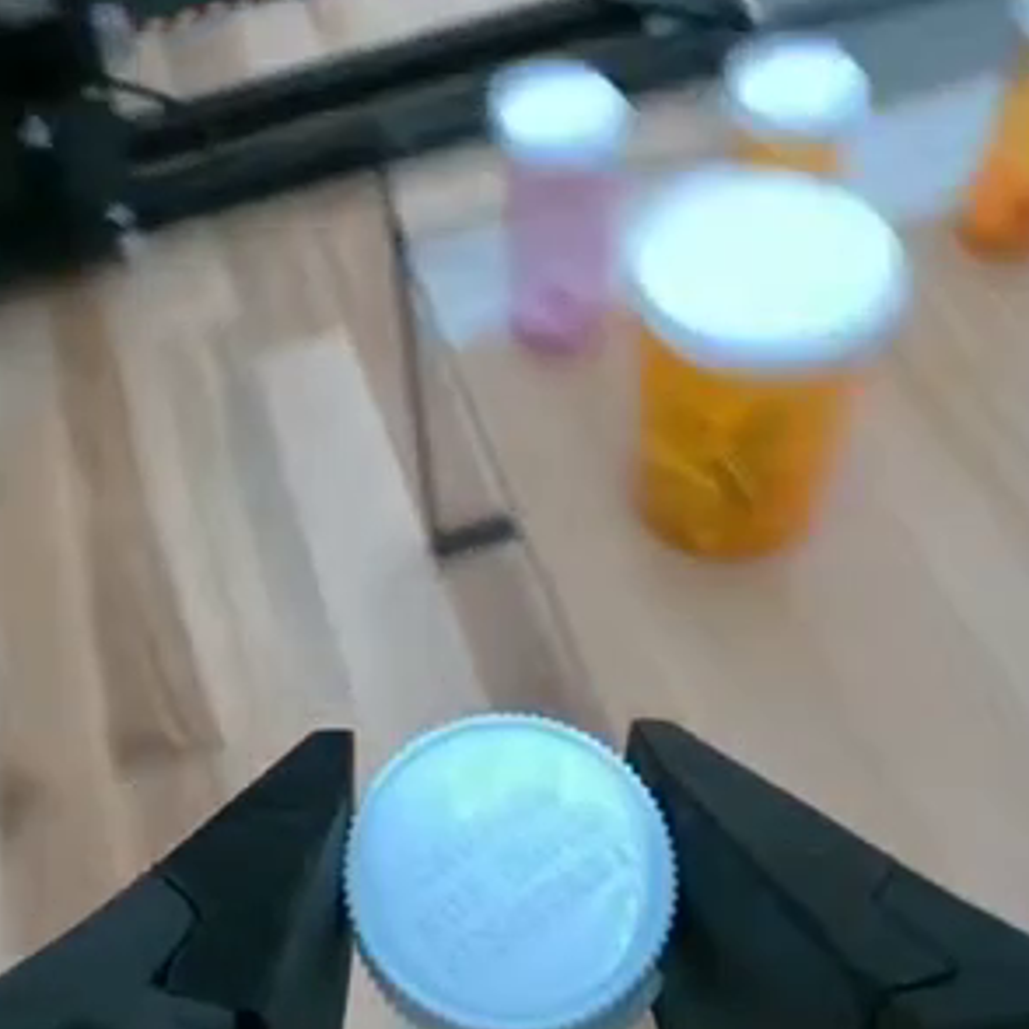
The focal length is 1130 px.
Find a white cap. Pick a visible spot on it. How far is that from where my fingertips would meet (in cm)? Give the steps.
Where the fingertips would meet: at (486, 775), depth: about 10.9 cm
White cap: at (512, 869), depth: about 8.5 cm
Forward = object depth - fingertip depth = 8.5 - 10.9 = -2.4 cm
Right of the fingertips: about 0.0 cm
Down from the fingertips: about 0.3 cm
Distance = sqrt(forward^2 + right^2 + down^2) = sqrt((-2.4)^2 + 0.0^2 + 0.3^2) = 2.4 cm
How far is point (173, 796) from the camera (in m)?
0.388
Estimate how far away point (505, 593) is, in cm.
41.8
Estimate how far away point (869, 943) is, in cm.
6.4
